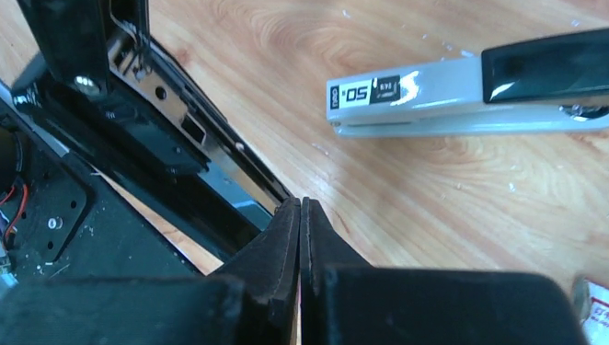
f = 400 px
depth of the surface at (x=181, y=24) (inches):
11.6
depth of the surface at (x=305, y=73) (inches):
10.2
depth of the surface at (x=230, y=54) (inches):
11.0
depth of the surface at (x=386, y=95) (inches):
7.8
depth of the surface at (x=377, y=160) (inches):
9.4
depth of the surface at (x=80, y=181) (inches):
12.3
